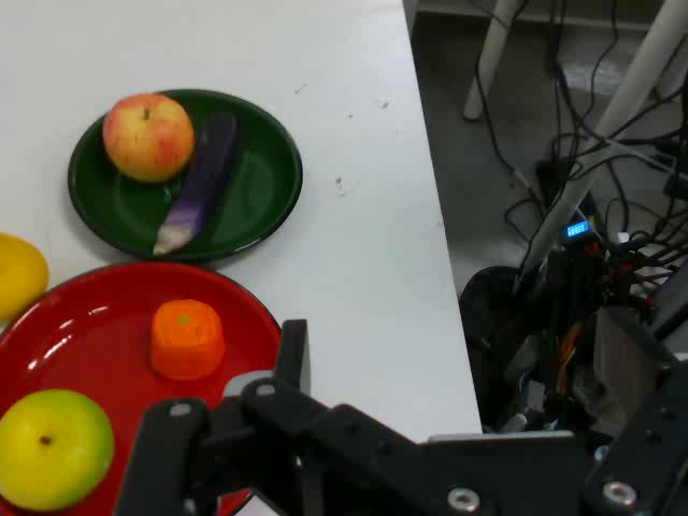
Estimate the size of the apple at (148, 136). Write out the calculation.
Physical size ~ 8.4 cm
Endpoints: (148, 94), (148, 182)
Apparent size = 182 - 94 = 88 px
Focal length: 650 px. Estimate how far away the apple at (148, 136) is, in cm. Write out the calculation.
Distance from the camera = focal length * physical size / apparent size = 650 * 8.4 / 88 = 62.0 cm
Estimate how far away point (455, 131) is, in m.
1.560
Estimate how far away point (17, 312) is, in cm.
53.7
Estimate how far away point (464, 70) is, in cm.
168.6
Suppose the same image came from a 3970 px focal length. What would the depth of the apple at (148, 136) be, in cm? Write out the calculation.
Distance from the camera = focal length * physical size / apparent size = 3970 * 8.4 / 88 = 379.0 cm
